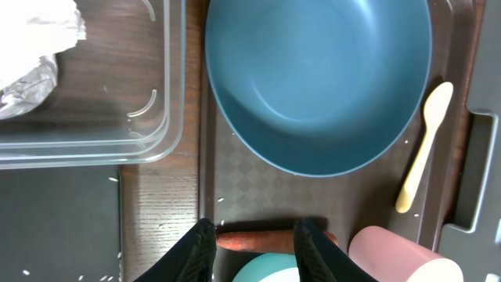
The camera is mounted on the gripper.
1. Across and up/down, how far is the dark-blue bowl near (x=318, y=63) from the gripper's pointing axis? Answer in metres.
0.065 m to the right; 0.032 m up.
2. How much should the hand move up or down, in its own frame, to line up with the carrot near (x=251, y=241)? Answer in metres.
0.122 m down.
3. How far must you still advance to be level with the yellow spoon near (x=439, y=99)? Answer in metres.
0.212 m.
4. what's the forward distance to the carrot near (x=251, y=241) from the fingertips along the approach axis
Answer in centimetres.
10.6 cm.
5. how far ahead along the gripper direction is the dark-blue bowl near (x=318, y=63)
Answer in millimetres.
186 mm.
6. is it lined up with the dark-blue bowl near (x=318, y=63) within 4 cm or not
No.
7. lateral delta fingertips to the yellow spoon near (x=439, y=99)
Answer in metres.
0.216 m to the right.
